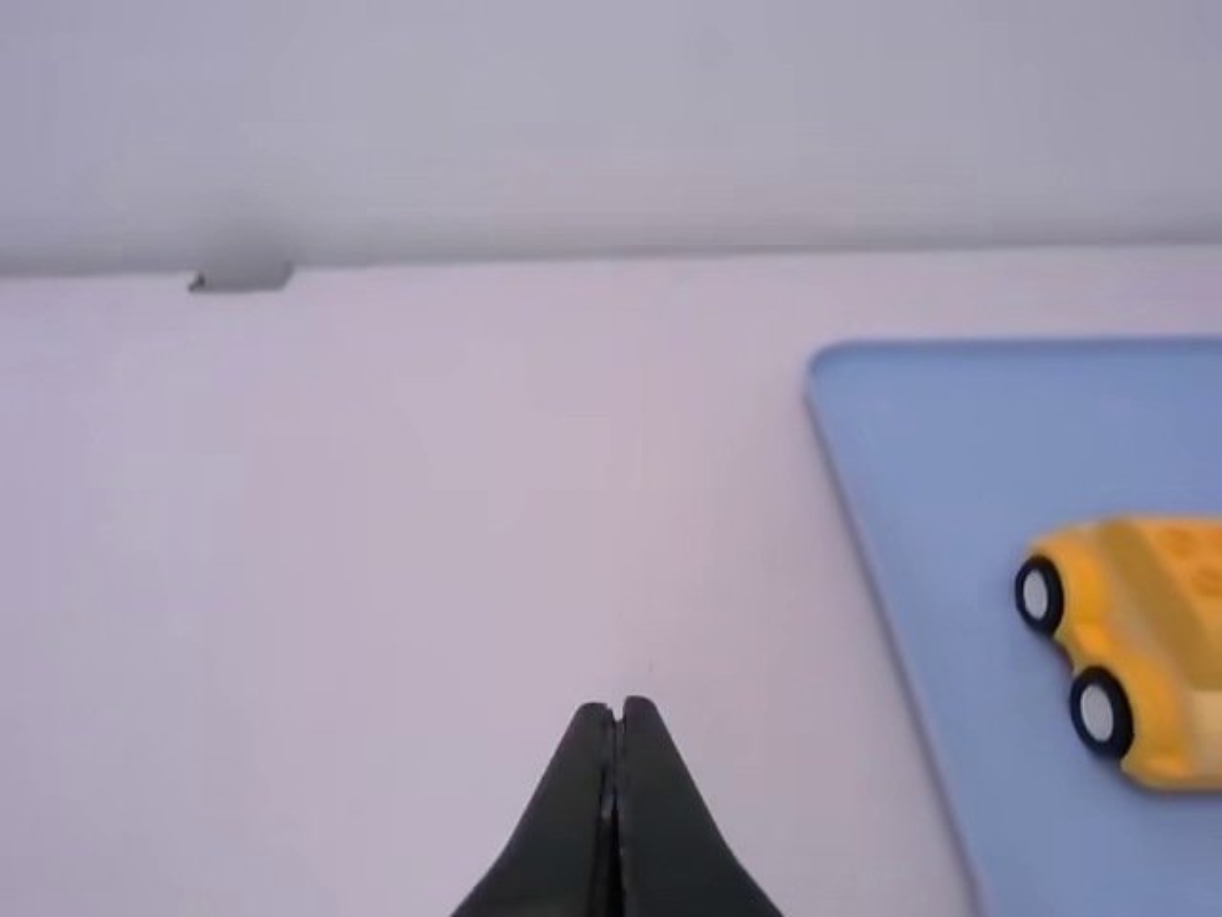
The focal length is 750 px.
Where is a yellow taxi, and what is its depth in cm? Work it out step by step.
Location: (1146, 639)
Endpoints: (1118, 520), (1118, 759)
Span in the image = 759 - 520 = 239 px
Physical span ≈ 7.9 cm
Distance from the camera = focal length * physical span / span in the image = 750 * 7.9 / 239 = 24.8 cm
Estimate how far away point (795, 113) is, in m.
0.502
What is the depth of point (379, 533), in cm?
33.5
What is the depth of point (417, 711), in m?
0.268
